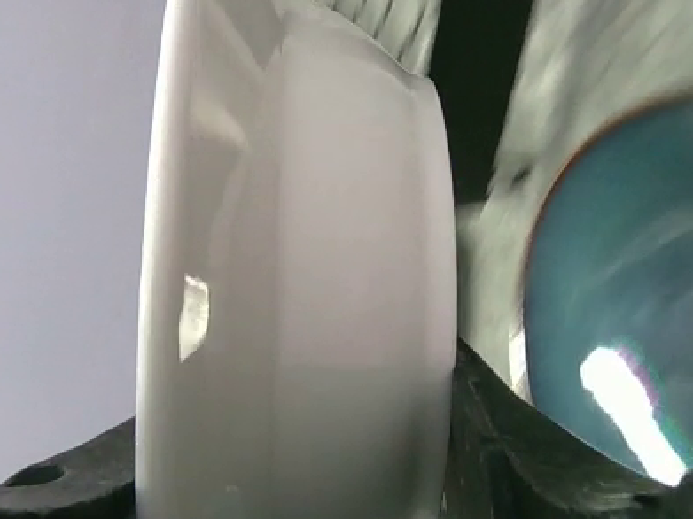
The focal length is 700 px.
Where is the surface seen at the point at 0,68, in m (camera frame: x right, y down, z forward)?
(-0.378, -0.210, 0.780)

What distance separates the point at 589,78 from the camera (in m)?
0.300

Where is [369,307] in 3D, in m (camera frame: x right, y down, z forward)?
(0.003, 0.007, 0.101)

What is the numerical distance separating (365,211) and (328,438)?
0.033 metres

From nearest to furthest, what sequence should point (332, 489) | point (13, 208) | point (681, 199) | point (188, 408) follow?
point (188, 408) → point (332, 489) → point (681, 199) → point (13, 208)

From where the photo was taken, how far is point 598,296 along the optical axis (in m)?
0.289

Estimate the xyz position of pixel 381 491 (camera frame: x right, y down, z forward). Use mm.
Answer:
(5, 35, 105)

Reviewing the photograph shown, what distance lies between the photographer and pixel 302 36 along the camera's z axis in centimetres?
10.8

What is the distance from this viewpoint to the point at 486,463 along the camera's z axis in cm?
7.9

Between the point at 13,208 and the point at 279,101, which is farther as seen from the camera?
the point at 13,208

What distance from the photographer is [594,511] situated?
4.2 cm

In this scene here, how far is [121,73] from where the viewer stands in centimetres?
82.3

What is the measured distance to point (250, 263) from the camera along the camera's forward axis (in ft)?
0.283

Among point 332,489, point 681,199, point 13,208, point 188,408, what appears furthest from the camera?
point 13,208

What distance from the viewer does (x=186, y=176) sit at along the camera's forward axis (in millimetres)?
73

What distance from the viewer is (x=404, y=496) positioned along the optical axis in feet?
0.361

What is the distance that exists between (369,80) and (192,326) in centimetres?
5.8

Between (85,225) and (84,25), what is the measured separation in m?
0.229

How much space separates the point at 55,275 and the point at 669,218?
71.1 centimetres

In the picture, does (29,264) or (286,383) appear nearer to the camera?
(286,383)

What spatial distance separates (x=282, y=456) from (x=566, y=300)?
234mm

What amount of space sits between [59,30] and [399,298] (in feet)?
2.668
